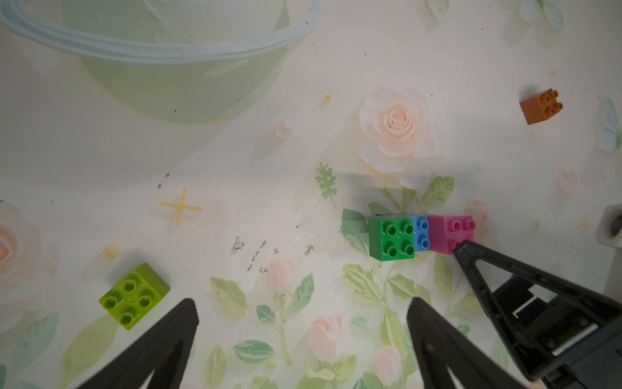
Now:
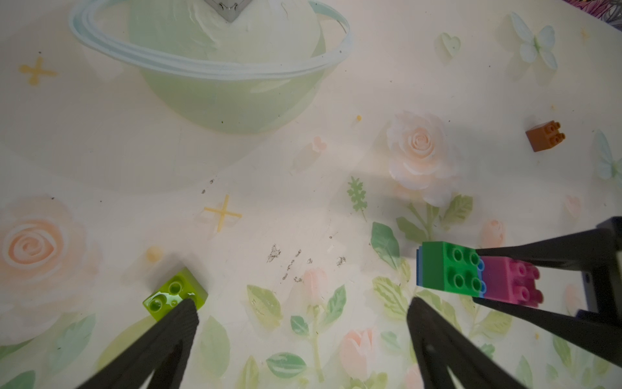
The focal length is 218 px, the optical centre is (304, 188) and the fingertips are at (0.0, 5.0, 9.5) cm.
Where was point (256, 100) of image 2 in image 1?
[212, 85]
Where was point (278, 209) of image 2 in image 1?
[240, 201]
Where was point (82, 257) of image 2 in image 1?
[38, 258]
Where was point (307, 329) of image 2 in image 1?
[274, 317]
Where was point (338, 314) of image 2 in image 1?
[306, 302]
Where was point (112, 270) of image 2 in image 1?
[71, 269]
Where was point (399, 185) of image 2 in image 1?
[373, 169]
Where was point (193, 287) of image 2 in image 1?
[150, 283]
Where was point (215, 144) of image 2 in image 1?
[169, 136]
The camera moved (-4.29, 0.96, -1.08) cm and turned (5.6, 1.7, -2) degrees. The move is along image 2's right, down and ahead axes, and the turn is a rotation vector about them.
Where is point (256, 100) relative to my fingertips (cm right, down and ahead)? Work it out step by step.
Same point in image 1: (212, 85)
Lens distortion: small
Corrected for the turn = (212, 85) rotated by (-5.6, -1.7, 2) degrees = (211, 106)
Disparity in x = 211 - 256 = -45 px
Pixels from centre = 211 - 304 = -93 px
Depth = (focal length * move right - pixels from centre * move ahead) / disparity = (218 * (-4.29) - (-93) * (-1.08)) / (-45) = (-935.22 - 100.44) / (-45) = -1035.66 / (-45) = 23.0 cm
Right of the camera ≈ -5.0 cm
Down from the camera ≈ -8.6 cm
From the fingertips = (right, down, depth) - fingertips = (-5.0, -8.6, 23.0) - (0.0, 5.0, 9.5) = (-5.0, -13.6, 13.5) cm
Between the fingers? no
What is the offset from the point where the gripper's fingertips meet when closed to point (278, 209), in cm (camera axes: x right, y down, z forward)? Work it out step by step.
Same point in image 1: (240, 201)
Lens distortion: small
Corrected for the turn = (240, 201) rotated by (-5.6, -1.7, 2) degrees = (231, 220)
Disparity in x = 231 - 278 = -47 px
Pixels from centre = 231 - 304 = -73 px
Depth = (focal length * move right - pixels from centre * move ahead) / disparity = (218 * (-4.29) - (-73) * (-1.08)) / (-47) = (-935.22 - 78.84) / (-47) = -1014.06 / (-47) = 21.6 cm
Right of the camera = (x - centre x) * depth / focal length = (278 - 304) * 21.6 / 218 = -2.6 cm
Down from the camera = (y - centre y) * depth / focal length = (209 - 188) * 21.6 / 218 = 2.1 cm
From the fingertips = (right, down, depth) - fingertips = (-2.6, 2.1, 21.6) - (0.0, 5.0, 9.5) = (-2.6, -2.9, 12.1) cm
Between the fingers? no
